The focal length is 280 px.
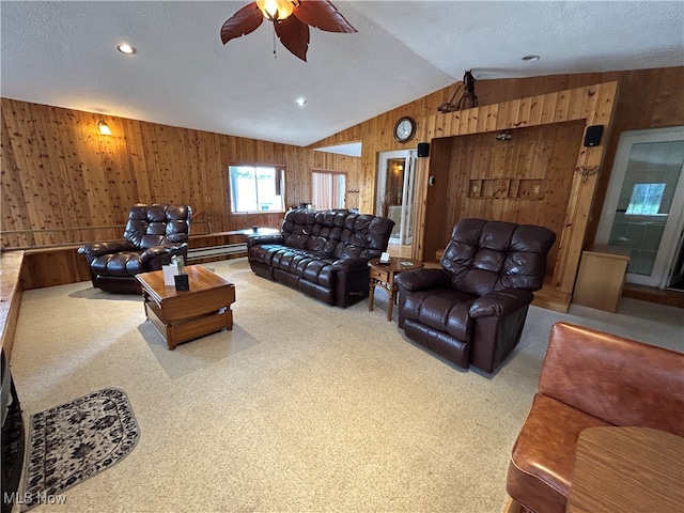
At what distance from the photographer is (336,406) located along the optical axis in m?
1.79

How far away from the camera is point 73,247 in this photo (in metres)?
3.96

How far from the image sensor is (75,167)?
432 cm

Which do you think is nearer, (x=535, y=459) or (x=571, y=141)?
(x=535, y=459)

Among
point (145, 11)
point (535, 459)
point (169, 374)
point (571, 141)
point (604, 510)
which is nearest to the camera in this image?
point (604, 510)

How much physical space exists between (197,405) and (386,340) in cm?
155

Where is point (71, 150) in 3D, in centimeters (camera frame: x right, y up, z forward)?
(-408, 160, 425)

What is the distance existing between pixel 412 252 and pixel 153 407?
4203 millimetres

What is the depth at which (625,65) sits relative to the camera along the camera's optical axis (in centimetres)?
323

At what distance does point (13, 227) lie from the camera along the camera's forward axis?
401 centimetres

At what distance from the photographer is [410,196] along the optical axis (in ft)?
18.0

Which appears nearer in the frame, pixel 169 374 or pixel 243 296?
pixel 169 374

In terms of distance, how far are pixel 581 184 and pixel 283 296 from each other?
3690 mm

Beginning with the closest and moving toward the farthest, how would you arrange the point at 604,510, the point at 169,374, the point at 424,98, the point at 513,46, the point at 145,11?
the point at 604,510, the point at 169,374, the point at 145,11, the point at 513,46, the point at 424,98

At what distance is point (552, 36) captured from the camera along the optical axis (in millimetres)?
2756

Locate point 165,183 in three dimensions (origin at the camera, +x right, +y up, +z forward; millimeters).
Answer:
(-3235, 1339, 5160)

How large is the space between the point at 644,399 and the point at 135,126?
650 cm

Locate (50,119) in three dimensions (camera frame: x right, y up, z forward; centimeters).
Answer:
(-419, 198, 406)

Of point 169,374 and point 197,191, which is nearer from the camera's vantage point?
point 169,374

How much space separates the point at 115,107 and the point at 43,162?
130cm

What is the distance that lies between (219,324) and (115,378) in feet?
2.65

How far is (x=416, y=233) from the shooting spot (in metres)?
4.74

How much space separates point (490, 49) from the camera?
10.5ft
